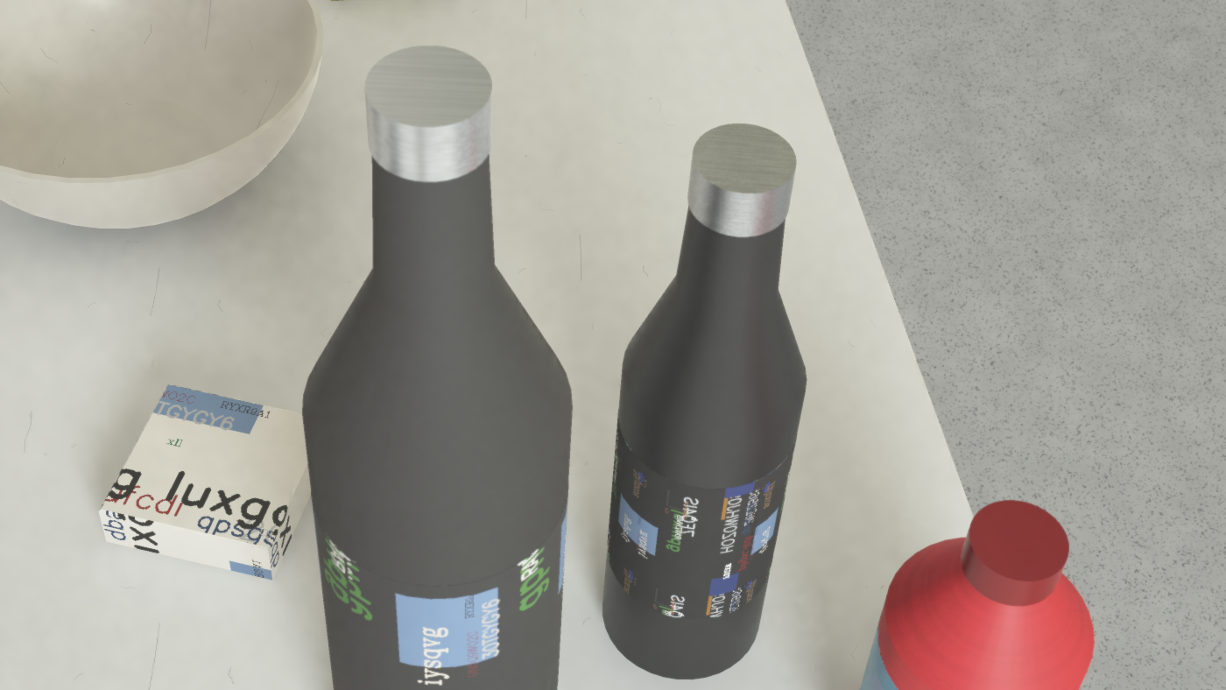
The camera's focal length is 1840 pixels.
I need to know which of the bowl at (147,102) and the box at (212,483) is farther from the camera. The bowl is farther.
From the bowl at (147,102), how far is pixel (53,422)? Roughly 7.6 inches in a straight line.
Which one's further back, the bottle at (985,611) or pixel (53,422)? Pixel (53,422), by depth.
